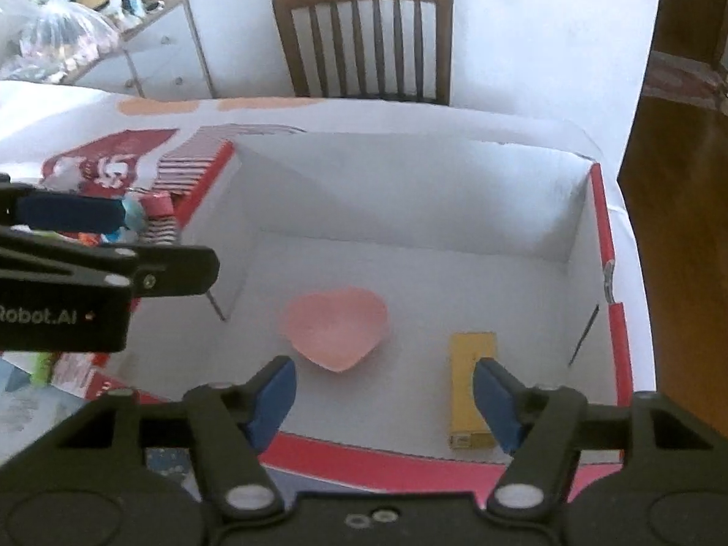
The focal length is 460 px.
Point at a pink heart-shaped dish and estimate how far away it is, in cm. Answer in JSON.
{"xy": [337, 325], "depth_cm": 31.3}
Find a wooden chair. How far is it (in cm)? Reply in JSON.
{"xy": [365, 30], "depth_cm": 107.6}
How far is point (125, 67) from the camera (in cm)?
89.8
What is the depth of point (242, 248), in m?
0.366
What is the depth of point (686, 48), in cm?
209.0
